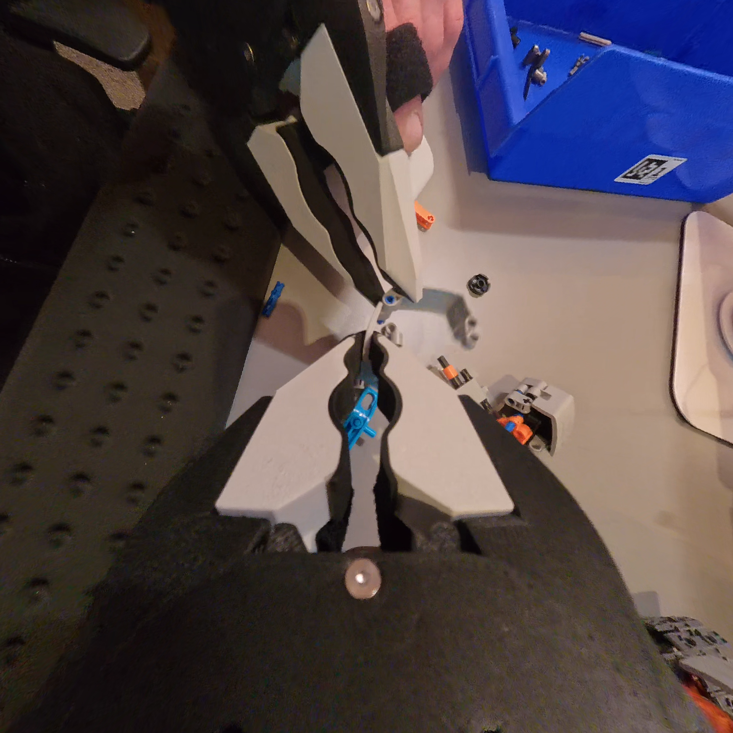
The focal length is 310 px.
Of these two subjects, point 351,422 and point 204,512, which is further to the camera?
point 351,422

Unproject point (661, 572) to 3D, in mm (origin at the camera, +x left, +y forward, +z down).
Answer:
(-216, 225, 150)

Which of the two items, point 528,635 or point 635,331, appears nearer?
point 528,635

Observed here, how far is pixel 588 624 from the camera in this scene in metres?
0.048

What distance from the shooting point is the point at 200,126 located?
0.619 ft

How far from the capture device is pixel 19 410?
141 mm

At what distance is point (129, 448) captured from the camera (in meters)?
0.148

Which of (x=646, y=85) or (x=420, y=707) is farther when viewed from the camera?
(x=646, y=85)

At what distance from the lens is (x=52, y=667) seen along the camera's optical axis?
0.413ft

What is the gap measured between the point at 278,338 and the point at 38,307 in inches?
4.72

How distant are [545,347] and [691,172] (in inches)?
8.26

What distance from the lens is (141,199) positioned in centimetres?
17.2

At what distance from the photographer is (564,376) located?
23.9 cm

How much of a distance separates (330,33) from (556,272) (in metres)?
0.235

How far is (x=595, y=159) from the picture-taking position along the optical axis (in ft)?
0.793

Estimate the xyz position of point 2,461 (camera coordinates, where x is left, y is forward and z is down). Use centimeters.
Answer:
(16.1, 13.6, 4.2)

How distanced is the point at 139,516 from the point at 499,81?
344 millimetres
